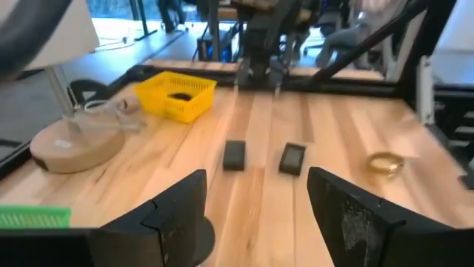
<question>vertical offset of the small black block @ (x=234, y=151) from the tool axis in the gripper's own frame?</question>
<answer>0.108 m down</answer>
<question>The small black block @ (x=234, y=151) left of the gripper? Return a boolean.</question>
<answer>true</answer>
